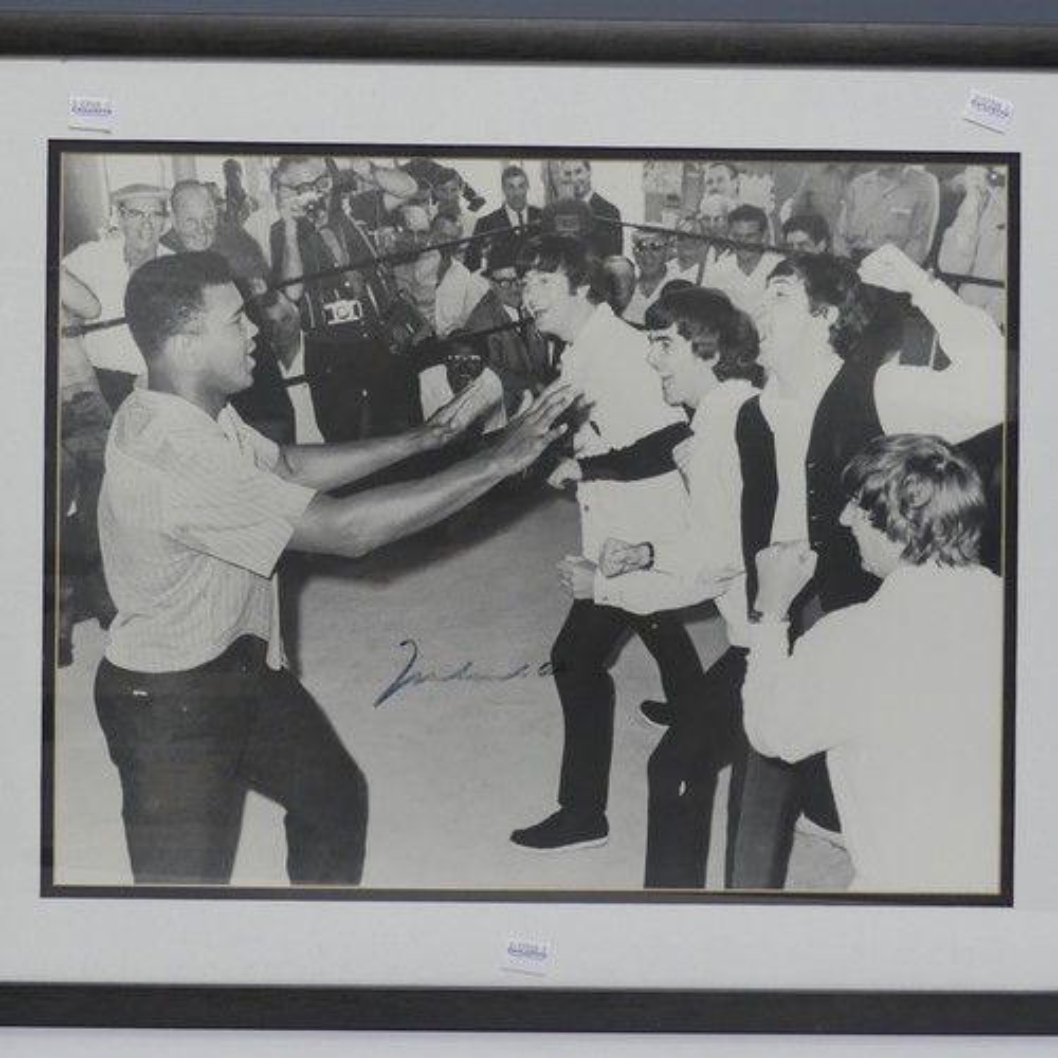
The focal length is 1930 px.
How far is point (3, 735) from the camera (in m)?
1.00
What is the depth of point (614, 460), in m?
1.00
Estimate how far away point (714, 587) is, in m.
1.00
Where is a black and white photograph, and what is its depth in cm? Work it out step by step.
Location: (532, 521)
Edges: (49, 521), (1014, 530)
Size in pixels = √((1014 − 49)² + (530 − 521)²) = 965 px
Real size ≈ 50.0 cm
Distance from the camera = focal length × real size / size in pixels = 1930 × 50.0 / 965 = 100.0 cm
